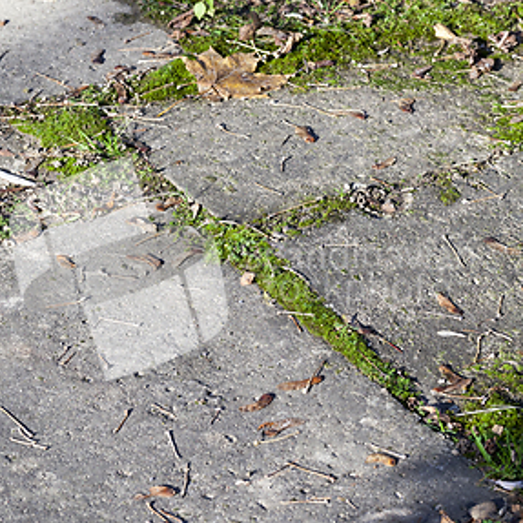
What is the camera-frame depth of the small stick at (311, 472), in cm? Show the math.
Edges: (287, 462), (335, 480)
Actual span across the line of sight ≈ 12.6 cm
Span in the image = √((335 − 287)² + (480 − 462)²) = 51 px
Focal length ≈ 880 px
Distance = focal length × actual span / span in the image = 880 × 12.6 / 51 = 217.4 cm
